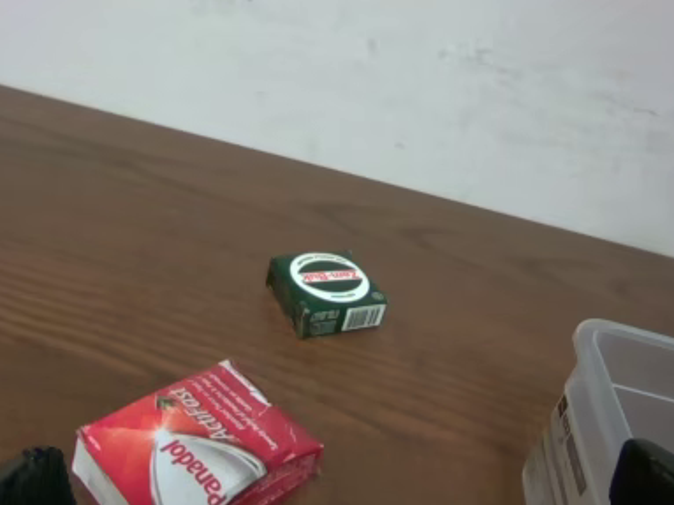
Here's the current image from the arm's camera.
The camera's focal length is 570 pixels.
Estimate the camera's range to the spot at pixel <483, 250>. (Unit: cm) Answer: 54.1 cm.
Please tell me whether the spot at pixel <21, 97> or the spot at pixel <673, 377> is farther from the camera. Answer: The spot at pixel <21, 97>.
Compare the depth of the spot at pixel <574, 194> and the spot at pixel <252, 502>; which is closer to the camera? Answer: The spot at pixel <252, 502>.
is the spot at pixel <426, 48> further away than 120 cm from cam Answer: No.
